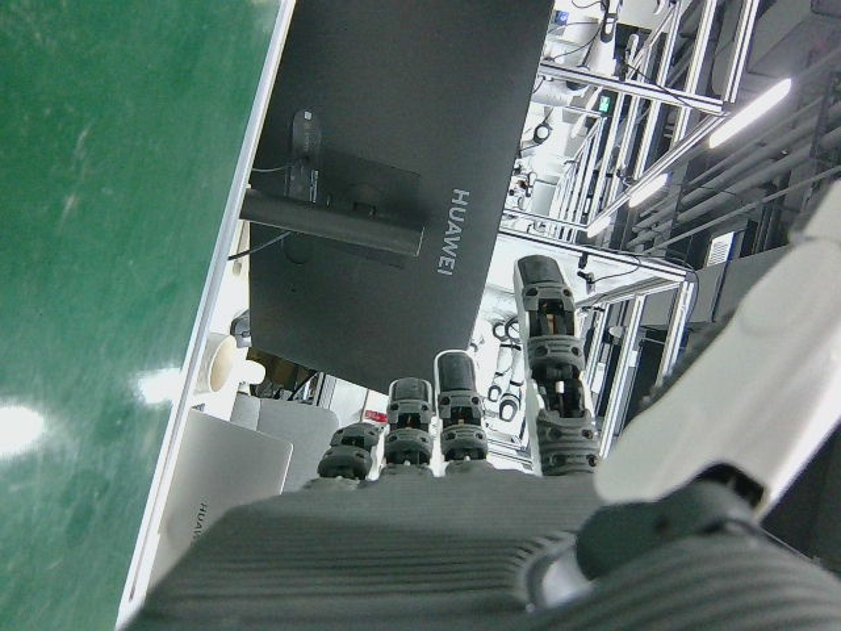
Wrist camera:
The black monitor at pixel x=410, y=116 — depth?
It's 66.9 centimeters away.
